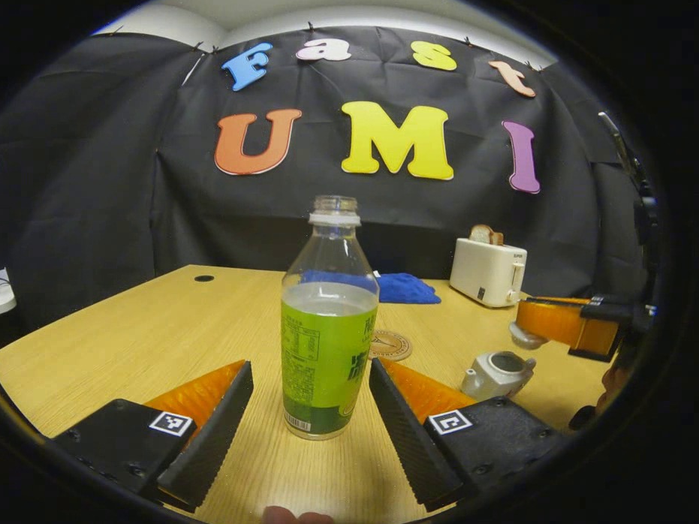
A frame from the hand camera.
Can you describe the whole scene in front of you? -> I'm looking across a light wooden table with a clear, green-labelled bottle between my gripper's jaws, and a blue cloth and a white toaster holding bread further back. On the right, another gripper with orange fingers is near a small pale pot. Behind the table hangs a black backdrop with colourful letters spelling "Fast UMI".
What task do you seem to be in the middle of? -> I seem to be lining up my gripper to grasp the bottle standing between my jaws.
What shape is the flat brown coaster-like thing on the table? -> It looks round and flat, like a disc.
Which is farther from the spot the photo was taken from, the desk at [144, 330] or pixel [245, 174]? -> Pixel [245, 174].
How far does the camera sit from pixel [409, 138]? -> 62.0 centimeters.
How far is the open teapot at [495, 373] from me, looking through this camera? -> 14.4 centimeters.
